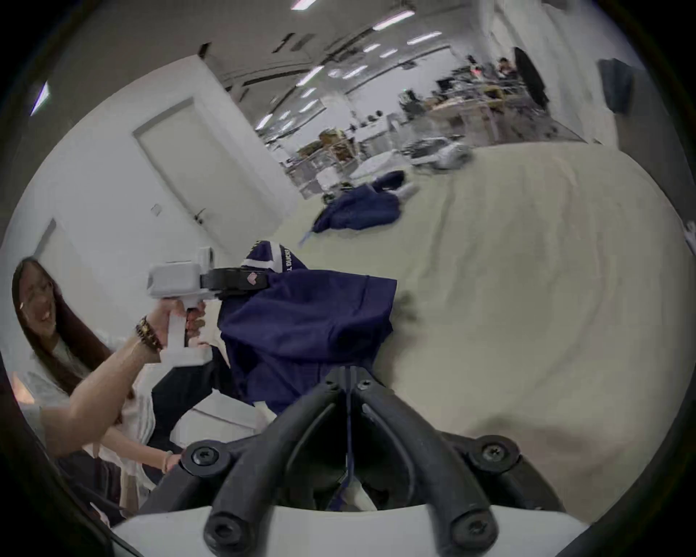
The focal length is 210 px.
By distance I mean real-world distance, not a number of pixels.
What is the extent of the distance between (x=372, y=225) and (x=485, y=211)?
0.307 meters

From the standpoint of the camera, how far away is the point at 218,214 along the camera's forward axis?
1.800 metres

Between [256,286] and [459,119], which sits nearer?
[256,286]

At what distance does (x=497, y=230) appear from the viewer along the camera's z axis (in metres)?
0.328

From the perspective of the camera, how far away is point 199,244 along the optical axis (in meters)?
1.681

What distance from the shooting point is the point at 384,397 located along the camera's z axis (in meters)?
0.075

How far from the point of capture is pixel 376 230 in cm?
56.2

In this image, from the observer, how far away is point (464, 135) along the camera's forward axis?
95.85 inches

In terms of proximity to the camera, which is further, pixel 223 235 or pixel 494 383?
pixel 223 235

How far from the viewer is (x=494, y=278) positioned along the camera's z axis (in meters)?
0.273

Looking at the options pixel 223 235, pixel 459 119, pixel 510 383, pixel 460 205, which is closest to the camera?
pixel 510 383

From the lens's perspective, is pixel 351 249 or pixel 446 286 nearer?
pixel 446 286

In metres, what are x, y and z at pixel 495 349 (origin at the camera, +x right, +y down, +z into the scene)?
(0.187, 0.089, 0.209)

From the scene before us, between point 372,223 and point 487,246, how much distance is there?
0.328 m

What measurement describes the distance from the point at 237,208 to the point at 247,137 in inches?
34.21

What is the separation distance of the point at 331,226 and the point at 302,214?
58.5 cm

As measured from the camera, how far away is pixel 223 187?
5.899 ft

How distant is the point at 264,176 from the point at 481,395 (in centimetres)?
256.0

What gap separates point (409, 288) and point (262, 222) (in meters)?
2.212

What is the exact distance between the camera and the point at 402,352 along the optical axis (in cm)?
28.2

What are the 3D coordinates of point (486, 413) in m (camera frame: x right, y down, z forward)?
(0.154, 0.150, 0.164)

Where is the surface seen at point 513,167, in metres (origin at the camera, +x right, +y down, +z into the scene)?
(0.513, -0.347, 0.439)

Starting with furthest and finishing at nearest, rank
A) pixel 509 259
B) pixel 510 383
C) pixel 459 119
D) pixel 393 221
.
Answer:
pixel 459 119
pixel 393 221
pixel 509 259
pixel 510 383
